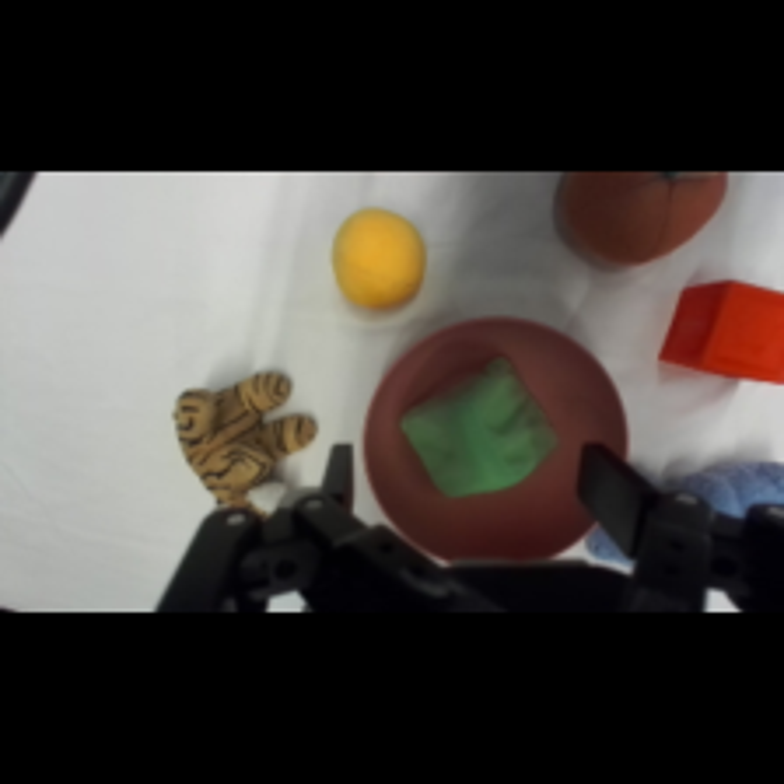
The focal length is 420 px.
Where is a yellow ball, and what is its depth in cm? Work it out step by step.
Position in the image: (379, 260)
Edges: (379, 211), (379, 309)
Apparent size = 309 - 211 = 98 px
Actual size ≈ 6.3 cm
Distance from the camera = focal length * actual size / apparent size = 420 * 6.3 / 98 = 27.0 cm
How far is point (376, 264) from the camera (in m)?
0.273
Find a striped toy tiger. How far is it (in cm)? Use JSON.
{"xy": [236, 435], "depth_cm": 32.3}
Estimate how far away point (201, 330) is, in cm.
35.6
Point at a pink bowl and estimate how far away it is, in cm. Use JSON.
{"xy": [407, 484], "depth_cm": 32.6}
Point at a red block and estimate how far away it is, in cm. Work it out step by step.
Position in the image: (729, 330)
Edges: (720, 372), (740, 283)
Apparent size = sqrt((740 - 720)^2 + (372 - 283)^2) = 91 px
Actual size ≈ 5.8 cm
Distance from the camera = focal length * actual size / apparent size = 420 * 5.8 / 91 = 26.8 cm
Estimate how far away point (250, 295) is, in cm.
34.9
